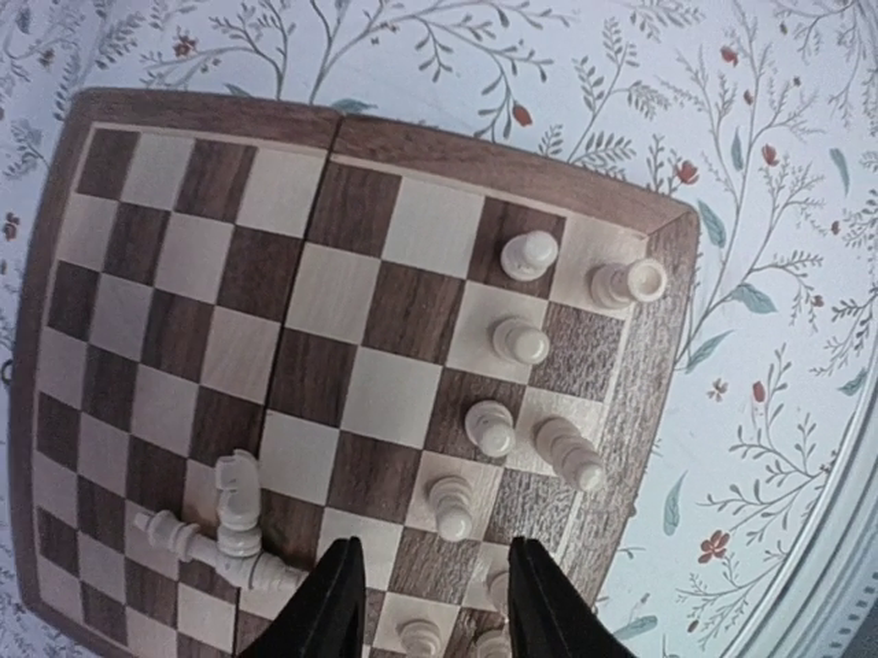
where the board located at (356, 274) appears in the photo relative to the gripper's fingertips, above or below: Above.
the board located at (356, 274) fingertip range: 3.9 inches.
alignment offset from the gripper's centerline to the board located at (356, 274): 1.1 inches to the left, 1.3 inches up.
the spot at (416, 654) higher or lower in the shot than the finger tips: Lower.
